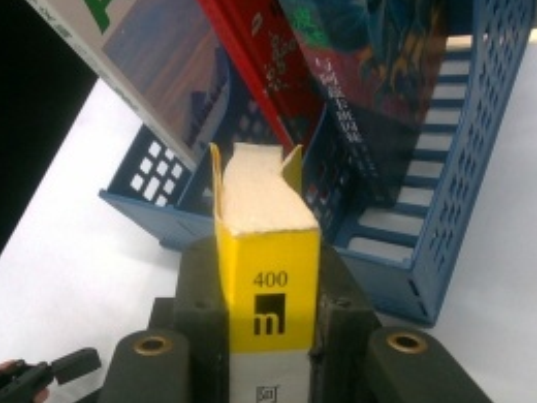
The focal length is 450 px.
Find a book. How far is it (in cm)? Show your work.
Position in the image: (267, 234)
Edge pixels: (229, 318), (315, 315)
Span in the image = √((315 − 229)² + (318 − 315)²) = 86 px
Actual span ≈ 1.6 cm
Depth = focal length × actual span ÷ span in the image = 450 × 1.6 ÷ 86 = 8.4 cm
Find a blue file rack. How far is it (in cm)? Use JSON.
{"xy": [399, 242], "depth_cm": 32.0}
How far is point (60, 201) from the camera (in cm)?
56.0
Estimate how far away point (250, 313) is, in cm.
8.1
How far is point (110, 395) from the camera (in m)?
0.061
